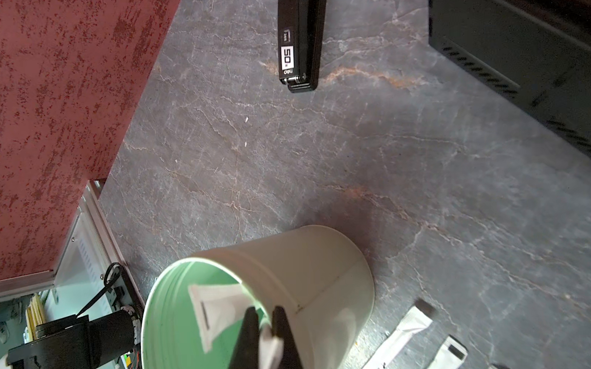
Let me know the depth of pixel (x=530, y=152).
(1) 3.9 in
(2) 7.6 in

(2)

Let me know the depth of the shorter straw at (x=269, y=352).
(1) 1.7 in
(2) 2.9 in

(2)

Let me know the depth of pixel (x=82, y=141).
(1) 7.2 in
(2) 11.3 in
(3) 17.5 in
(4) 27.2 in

(3)

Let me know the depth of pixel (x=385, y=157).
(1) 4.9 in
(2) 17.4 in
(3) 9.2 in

(3)

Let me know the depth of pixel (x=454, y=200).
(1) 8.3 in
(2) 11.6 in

(1)

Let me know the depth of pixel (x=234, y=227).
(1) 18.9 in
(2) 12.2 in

(2)

